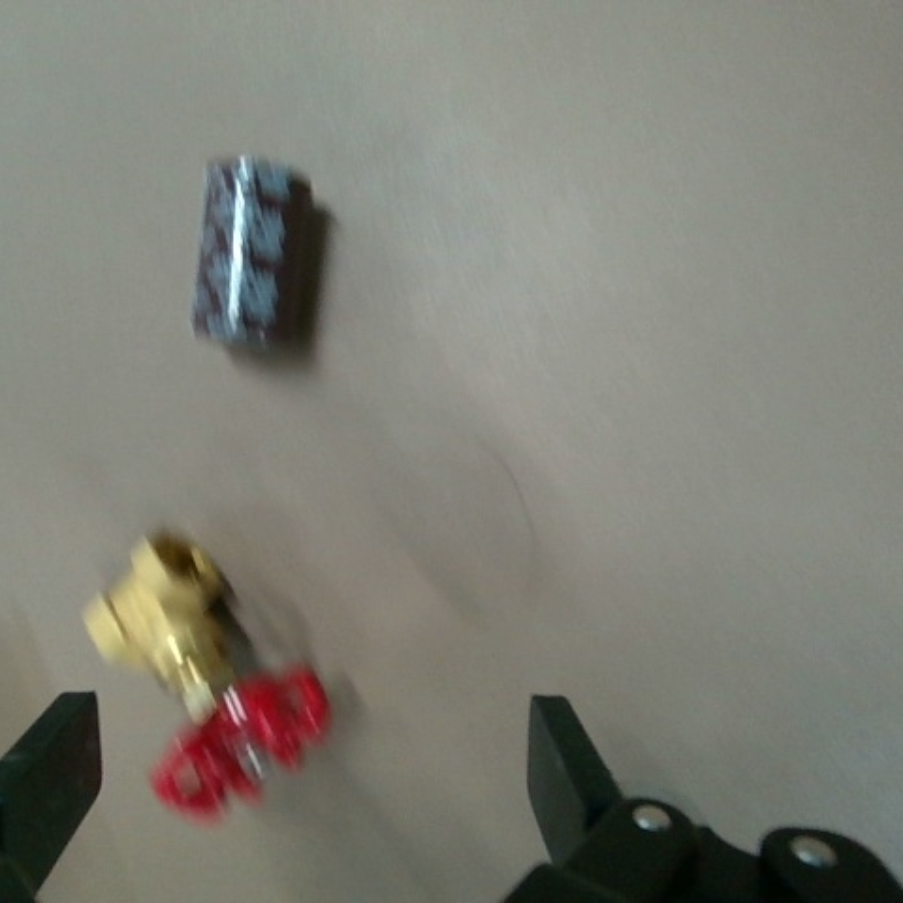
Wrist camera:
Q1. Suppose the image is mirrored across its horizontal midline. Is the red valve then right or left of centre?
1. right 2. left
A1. 2

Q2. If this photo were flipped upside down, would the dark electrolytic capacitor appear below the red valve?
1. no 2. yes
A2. 2

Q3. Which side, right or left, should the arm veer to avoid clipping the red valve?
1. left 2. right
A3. 2

